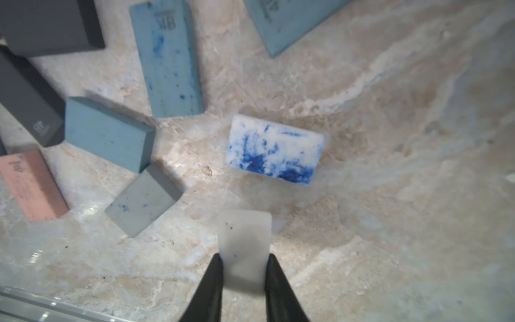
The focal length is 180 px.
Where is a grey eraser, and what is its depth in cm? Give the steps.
Position in the image: (151, 195)
Endpoints: (128, 186), (158, 216)
Apparent size = sqrt((158 - 128)**2 + (216 - 186)**2) = 42 px
True size ~ 2.4 cm
Depth = focal length * true size / apparent size = 180 * 2.4 / 42 = 10.3 cm
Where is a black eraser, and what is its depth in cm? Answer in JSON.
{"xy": [43, 27], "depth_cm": 8.3}
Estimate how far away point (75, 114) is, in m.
0.095
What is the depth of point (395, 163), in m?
0.092
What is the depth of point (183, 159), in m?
0.106
